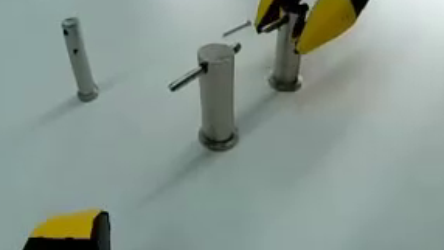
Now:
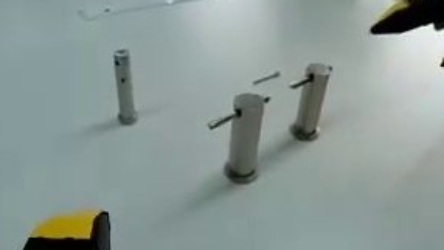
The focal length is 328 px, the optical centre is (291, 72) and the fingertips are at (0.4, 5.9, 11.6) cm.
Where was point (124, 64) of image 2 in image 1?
[74, 33]
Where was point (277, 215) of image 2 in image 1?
[265, 183]
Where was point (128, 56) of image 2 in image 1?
[76, 24]
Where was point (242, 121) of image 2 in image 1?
[211, 78]
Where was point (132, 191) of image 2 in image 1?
[106, 173]
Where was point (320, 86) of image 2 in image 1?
[297, 28]
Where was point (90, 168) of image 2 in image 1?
[53, 158]
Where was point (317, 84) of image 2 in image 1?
[293, 26]
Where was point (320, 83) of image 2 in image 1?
[296, 24]
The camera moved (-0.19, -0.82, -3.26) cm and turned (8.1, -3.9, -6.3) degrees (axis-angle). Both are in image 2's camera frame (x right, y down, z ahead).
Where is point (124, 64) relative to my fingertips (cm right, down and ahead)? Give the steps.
In image 1: (74, 33)
Lens distortion: too large to triangulate
Depth ≈ 23.0 cm
Right of the camera ≈ -12.9 cm
Down from the camera ≈ -0.6 cm
Offset = (right, down, depth) - fingertips = (-12.9, -0.6, 23.0) - (0.4, 5.9, 11.6) = (-13.3, -6.5, 11.4) cm
Would closing now pinch that exact spot? no
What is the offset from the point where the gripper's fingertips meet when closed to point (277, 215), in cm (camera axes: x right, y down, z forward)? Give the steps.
In image 1: (265, 183)
Lens distortion: too large to triangulate
Depth ≈ 20.7 cm
Right of the camera ≈ -1.0 cm
Down from the camera ≈ 9.6 cm
Offset = (right, down, depth) - fingertips = (-1.0, 9.6, 20.7) - (0.4, 5.9, 11.6) = (-1.4, 3.7, 9.1) cm
Would closing now pinch that exact spot? no
